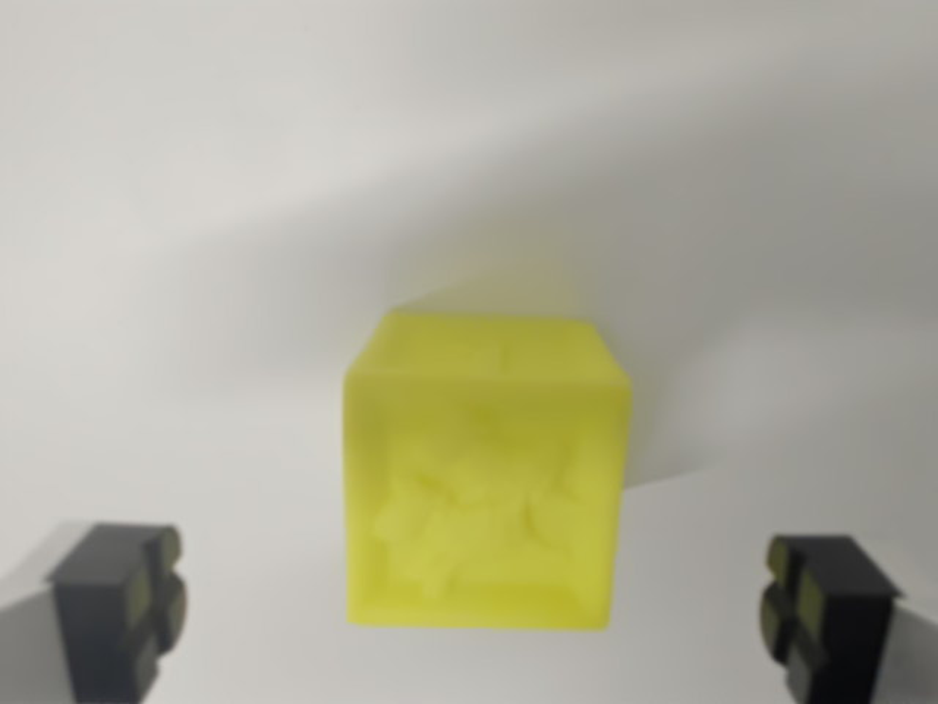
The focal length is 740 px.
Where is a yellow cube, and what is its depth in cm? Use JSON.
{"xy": [487, 421], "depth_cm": 13.9}
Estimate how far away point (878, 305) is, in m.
0.188
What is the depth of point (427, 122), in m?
0.176
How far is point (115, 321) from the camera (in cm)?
18.9
